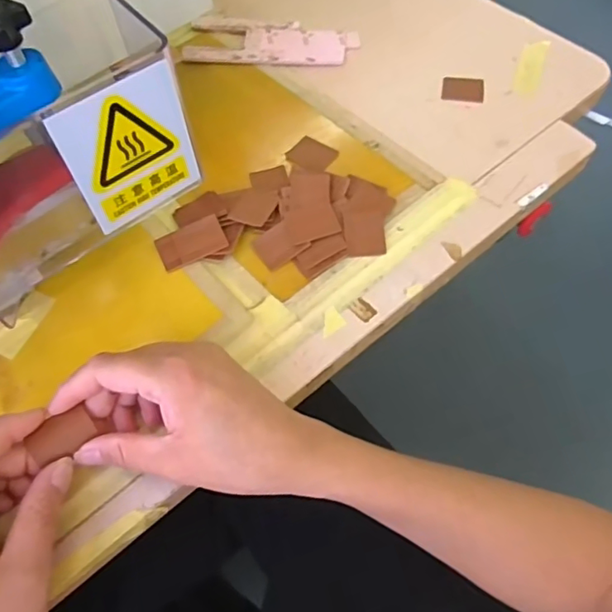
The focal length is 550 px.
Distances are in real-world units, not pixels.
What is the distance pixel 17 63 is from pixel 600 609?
49.1 centimetres

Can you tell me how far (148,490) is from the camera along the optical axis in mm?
351

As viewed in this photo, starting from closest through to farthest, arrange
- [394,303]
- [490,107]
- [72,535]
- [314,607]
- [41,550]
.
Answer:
[41,550]
[72,535]
[394,303]
[314,607]
[490,107]

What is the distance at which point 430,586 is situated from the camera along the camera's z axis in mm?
468

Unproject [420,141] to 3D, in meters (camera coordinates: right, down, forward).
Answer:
(0.104, -0.150, 0.498)

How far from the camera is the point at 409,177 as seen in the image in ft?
1.549

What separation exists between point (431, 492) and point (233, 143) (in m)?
0.341

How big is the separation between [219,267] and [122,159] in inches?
4.61

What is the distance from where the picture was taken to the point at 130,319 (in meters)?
0.410

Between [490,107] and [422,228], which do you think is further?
[490,107]

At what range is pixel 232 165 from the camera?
0.488 m

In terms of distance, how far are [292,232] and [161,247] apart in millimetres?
106

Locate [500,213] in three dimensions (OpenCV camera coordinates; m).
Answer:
(0.160, -0.076, 0.451)

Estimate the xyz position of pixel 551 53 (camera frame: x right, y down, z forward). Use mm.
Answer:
(246, -254, 551)

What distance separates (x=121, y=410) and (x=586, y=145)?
17.45 inches

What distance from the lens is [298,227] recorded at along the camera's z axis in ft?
1.439

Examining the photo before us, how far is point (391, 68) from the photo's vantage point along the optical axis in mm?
546

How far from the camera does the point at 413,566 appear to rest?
18.64 inches

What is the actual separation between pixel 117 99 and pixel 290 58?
0.295 m

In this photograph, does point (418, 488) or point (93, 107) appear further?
point (418, 488)

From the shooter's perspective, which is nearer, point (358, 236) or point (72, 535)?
point (72, 535)

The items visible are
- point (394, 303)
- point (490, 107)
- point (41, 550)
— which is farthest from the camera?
point (490, 107)

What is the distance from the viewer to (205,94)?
0.533m
